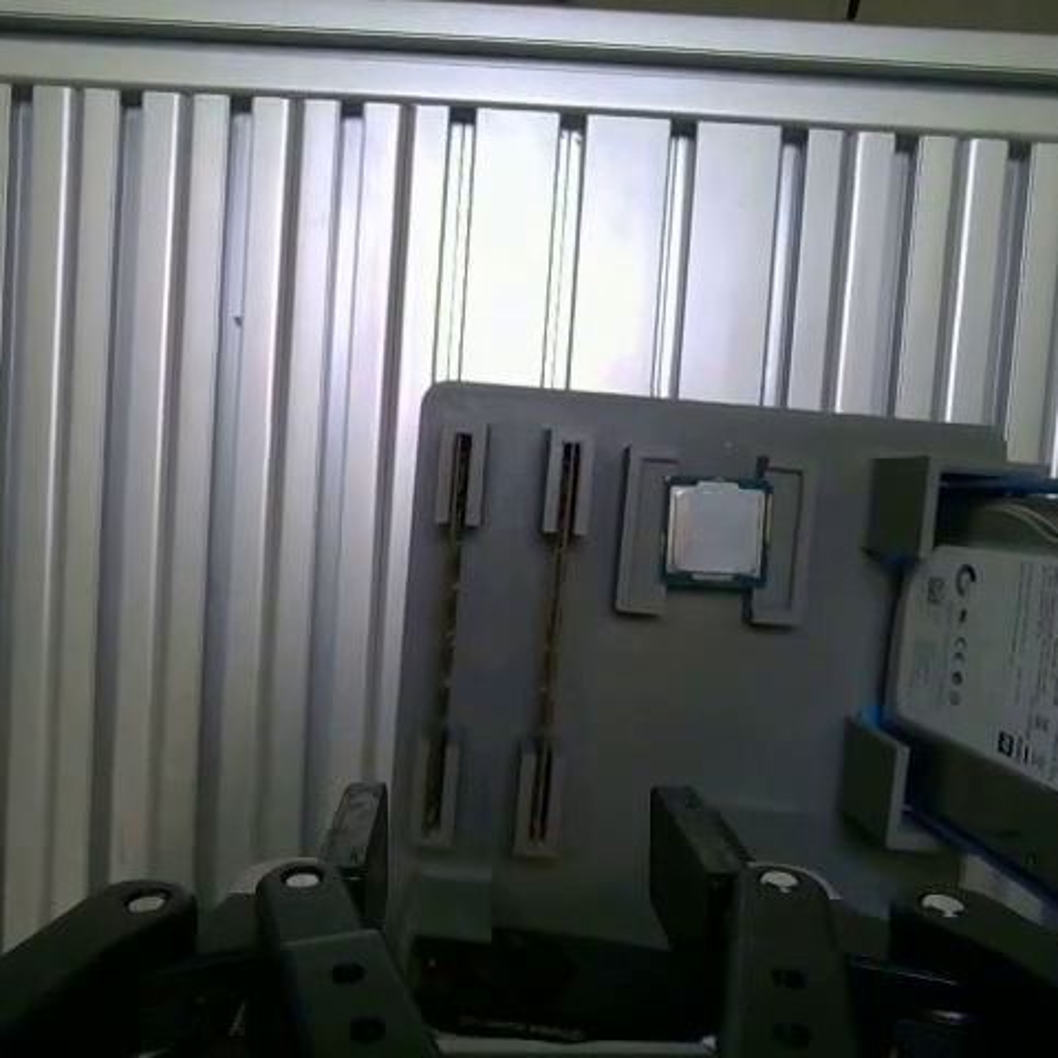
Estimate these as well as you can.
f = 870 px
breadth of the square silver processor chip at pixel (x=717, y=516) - 3.3 centimetres
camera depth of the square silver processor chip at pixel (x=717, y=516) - 29.3 centimetres
